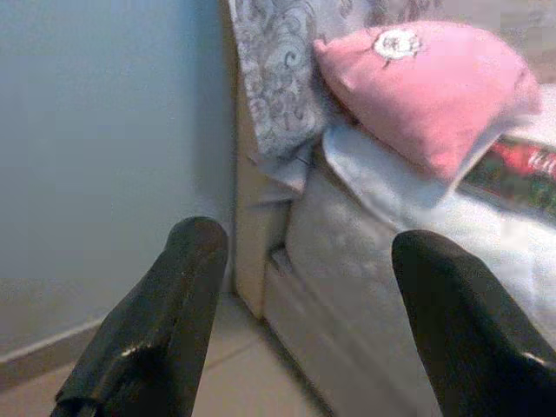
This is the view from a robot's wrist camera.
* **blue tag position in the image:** not in this picture
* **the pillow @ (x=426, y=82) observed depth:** 48.2 centimeters
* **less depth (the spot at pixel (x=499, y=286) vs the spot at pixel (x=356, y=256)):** the spot at pixel (x=499, y=286)
